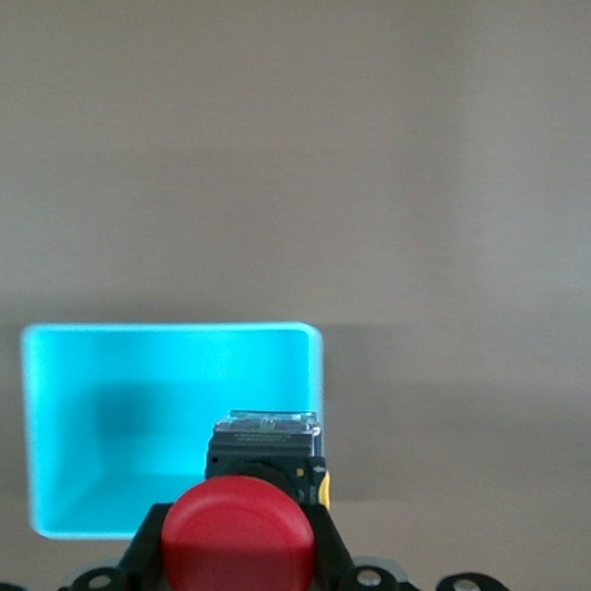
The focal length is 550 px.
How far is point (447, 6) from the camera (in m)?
0.317
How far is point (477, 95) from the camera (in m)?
0.321
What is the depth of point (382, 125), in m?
0.323
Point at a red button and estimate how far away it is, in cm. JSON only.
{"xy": [238, 540], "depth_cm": 12.7}
